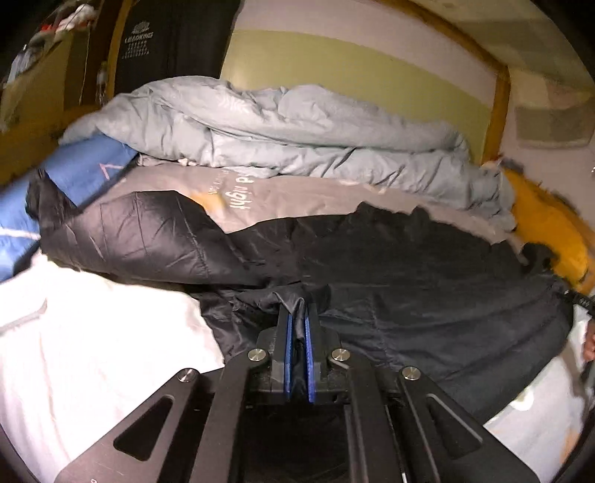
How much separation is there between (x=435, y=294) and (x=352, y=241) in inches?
5.78

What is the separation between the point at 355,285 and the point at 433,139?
0.719m

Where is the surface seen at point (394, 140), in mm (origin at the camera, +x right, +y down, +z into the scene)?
(290, -333, 587)

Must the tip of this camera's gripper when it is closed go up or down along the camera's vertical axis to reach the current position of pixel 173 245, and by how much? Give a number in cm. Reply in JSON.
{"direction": "up", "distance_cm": 4.0}

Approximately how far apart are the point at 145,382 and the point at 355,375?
16.7 cm

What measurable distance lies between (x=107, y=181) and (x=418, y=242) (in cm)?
70.7

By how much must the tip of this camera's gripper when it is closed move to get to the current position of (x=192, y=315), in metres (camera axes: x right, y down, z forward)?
(-0.100, 0.027, 0.066)

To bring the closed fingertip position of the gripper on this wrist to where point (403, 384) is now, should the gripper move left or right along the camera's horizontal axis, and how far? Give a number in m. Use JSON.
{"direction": "right", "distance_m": 0.035}

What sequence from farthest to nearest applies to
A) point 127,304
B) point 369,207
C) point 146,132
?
point 146,132, point 369,207, point 127,304

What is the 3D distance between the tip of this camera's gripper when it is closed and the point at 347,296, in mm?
121

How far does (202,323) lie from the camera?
0.631 ft

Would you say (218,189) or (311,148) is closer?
(218,189)

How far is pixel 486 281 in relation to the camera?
0.982 ft

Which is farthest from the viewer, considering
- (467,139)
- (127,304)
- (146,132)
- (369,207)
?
(467,139)

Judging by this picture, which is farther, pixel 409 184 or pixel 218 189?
pixel 409 184

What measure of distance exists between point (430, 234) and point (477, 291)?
0.166 metres

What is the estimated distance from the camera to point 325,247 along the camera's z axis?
1.050 ft

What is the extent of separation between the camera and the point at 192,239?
0.202 m

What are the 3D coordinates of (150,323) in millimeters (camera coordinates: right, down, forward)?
(-139, 68, 177)

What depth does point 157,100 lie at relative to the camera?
480mm

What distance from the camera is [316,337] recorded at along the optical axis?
0.088 m

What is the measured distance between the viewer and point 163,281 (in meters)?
0.200

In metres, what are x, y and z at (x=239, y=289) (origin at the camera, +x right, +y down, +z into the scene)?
(-0.056, 0.038, 0.214)

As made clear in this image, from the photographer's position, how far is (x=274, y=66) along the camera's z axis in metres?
0.709

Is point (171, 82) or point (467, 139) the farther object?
point (467, 139)

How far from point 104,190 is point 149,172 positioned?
0.154 m

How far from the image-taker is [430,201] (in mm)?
628
